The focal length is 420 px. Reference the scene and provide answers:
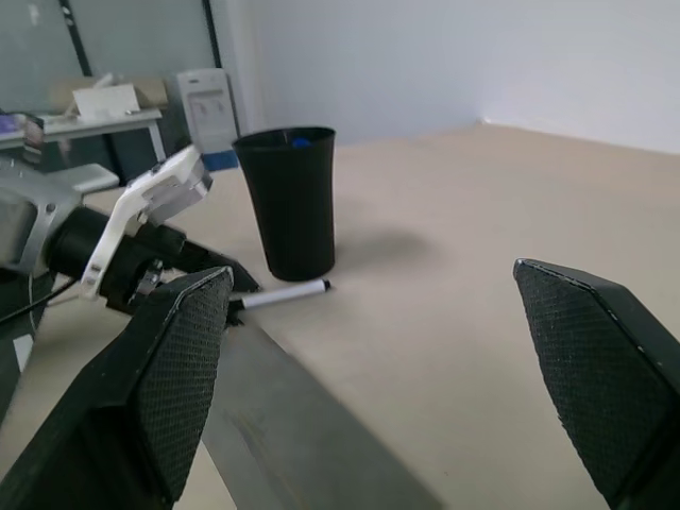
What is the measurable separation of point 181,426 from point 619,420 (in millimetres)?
70

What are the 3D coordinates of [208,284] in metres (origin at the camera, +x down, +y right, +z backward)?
(0.006, -0.027, -0.089)

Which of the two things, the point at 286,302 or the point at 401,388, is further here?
the point at 286,302

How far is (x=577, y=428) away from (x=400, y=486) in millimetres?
132

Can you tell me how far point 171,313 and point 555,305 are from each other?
2.87 inches

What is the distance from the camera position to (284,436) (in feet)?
0.72

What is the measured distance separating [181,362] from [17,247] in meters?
0.26

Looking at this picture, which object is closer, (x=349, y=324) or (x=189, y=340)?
(x=189, y=340)

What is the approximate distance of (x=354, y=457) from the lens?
204 mm

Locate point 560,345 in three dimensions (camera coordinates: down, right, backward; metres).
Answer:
(0.018, 0.044, -0.082)

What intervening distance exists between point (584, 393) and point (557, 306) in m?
0.02

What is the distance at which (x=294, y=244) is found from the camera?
0.35 metres

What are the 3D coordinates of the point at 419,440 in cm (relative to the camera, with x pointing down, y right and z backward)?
(9.3, 4.2, -20.9)

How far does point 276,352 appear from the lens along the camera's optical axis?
0.929 ft

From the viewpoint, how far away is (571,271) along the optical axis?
85 mm

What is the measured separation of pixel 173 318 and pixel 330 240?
0.993 feet

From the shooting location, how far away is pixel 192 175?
23.9 cm

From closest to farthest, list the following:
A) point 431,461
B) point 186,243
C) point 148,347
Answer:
point 148,347 < point 431,461 < point 186,243

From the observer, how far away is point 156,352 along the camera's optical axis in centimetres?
6.3

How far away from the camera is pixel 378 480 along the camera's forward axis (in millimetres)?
190

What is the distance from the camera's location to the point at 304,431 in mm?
220

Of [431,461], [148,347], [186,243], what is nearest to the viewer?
[148,347]
